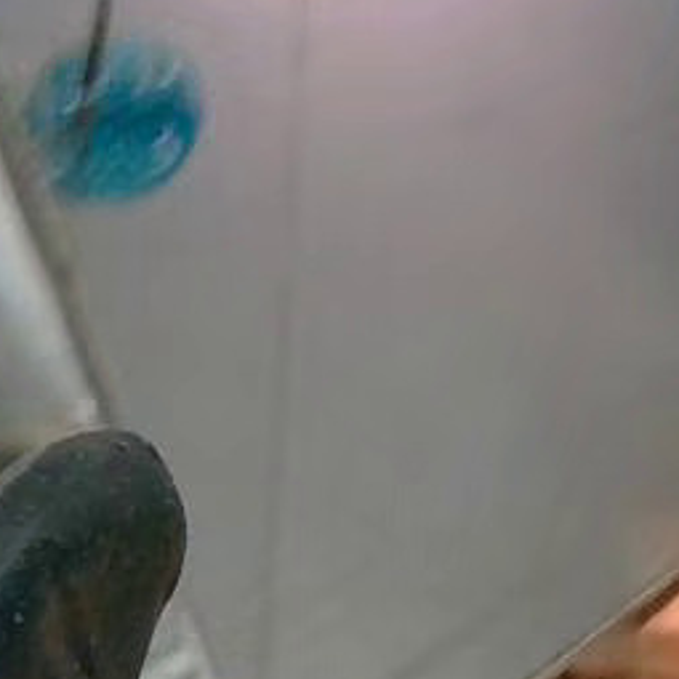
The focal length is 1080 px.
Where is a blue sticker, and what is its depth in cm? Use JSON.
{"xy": [113, 147], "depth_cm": 43.6}
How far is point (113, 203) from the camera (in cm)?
44.6
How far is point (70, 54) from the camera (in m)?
0.411
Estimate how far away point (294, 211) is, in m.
0.512
